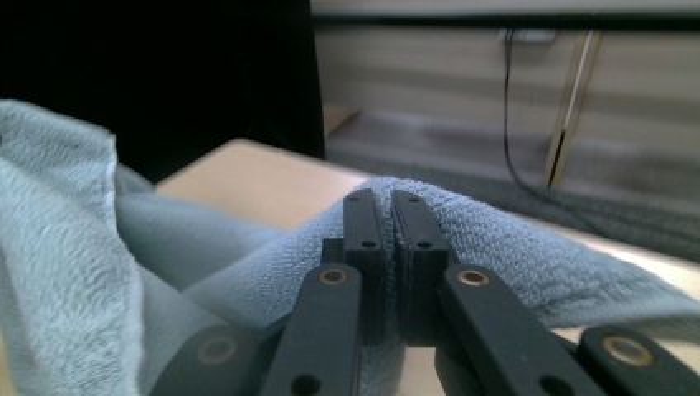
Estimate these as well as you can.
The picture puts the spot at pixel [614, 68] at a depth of 116cm.
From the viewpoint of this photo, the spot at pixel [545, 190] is 149cm away.
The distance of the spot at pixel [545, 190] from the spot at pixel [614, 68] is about 52cm.
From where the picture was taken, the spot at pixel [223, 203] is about 54cm away.
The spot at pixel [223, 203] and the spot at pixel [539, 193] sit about 135cm from each other.
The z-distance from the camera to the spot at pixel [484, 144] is 175cm.
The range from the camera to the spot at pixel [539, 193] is 148cm.
